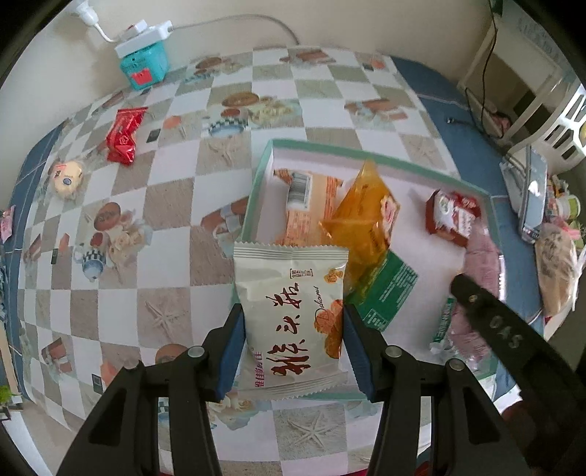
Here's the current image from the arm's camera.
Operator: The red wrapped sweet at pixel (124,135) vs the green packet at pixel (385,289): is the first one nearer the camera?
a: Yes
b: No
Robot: b
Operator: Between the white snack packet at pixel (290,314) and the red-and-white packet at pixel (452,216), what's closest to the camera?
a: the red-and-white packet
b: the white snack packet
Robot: b
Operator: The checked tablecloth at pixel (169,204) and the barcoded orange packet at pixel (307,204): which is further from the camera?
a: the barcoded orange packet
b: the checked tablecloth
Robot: b
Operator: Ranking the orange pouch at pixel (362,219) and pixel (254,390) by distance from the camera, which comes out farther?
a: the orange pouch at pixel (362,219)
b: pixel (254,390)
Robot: a
